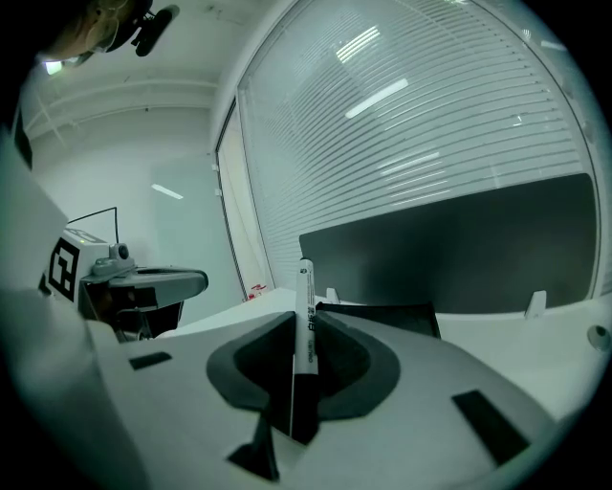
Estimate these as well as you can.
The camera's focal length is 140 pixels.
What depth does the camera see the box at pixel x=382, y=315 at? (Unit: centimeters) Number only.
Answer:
23.4
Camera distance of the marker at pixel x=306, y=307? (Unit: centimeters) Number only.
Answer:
11.5
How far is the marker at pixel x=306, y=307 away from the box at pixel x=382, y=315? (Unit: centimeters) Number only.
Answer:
20.4
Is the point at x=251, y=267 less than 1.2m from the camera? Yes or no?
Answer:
no
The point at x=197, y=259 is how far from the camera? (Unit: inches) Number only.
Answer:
54.5
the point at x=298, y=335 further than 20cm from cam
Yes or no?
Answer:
no
